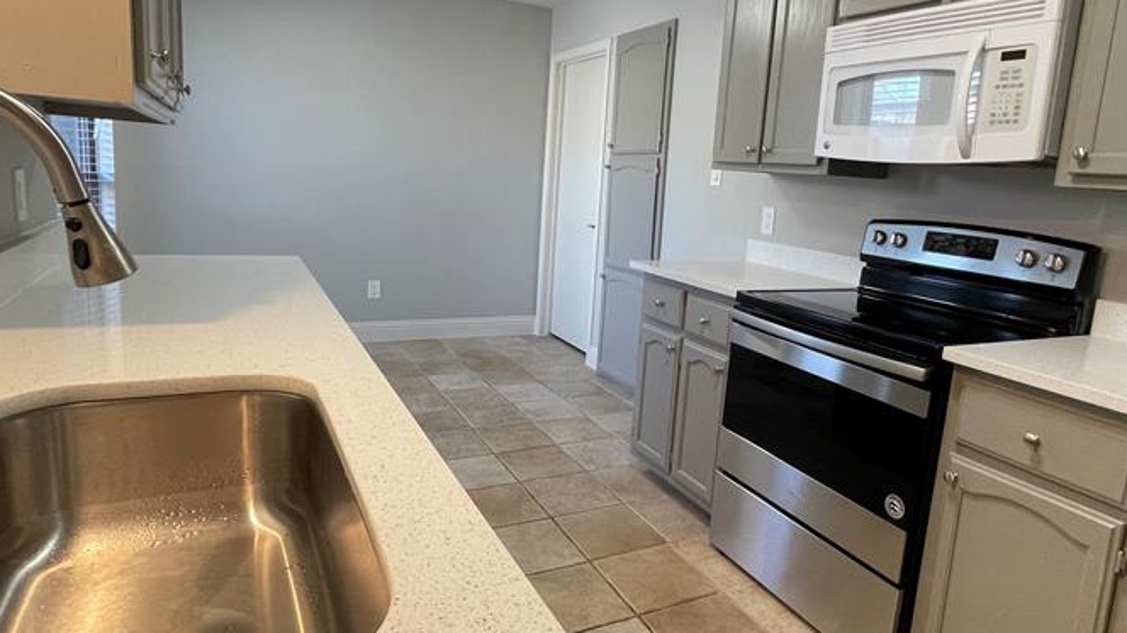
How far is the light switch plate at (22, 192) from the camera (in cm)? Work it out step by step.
Edge pixels: (19, 169), (22, 222)
True span: about 13.2 cm
Apparent span = sqrt((22 - 19)^2 + (222 - 169)^2) = 53 px
Focal length: about 730 px
Depth = focal length * true span / apparent span = 730 * 13.2 / 53 = 181.8 cm
